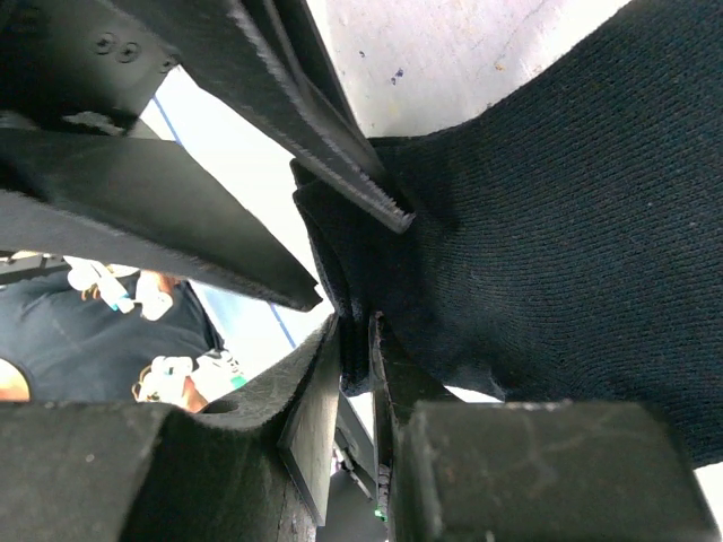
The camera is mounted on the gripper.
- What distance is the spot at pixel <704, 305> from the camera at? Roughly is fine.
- It's about 8cm away.
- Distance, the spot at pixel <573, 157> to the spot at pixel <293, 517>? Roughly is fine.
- About 9cm, straight-line.
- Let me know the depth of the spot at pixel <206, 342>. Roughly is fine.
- That's 113cm.
